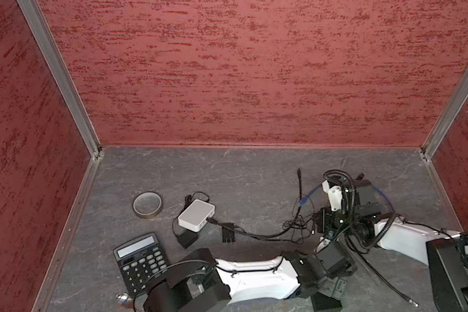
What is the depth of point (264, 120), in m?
1.182
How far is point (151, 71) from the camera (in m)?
1.035
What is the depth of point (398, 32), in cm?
94.7
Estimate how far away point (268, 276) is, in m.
0.589
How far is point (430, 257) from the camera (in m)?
0.539
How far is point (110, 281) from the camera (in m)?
0.921
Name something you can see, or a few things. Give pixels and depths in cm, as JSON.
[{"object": "black power adapter with cable", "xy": [185, 238], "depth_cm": 98.6}, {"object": "brown tape roll", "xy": [146, 205], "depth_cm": 108.1}]
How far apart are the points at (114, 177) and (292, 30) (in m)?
0.718
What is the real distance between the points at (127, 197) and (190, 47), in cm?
49.3
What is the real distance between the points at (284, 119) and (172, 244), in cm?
54.7
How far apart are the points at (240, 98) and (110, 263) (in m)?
0.622
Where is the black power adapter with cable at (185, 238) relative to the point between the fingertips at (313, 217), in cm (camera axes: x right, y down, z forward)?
-36.0, 5.8, -0.4
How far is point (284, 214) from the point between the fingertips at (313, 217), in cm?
11.2
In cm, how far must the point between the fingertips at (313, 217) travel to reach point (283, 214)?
11.5
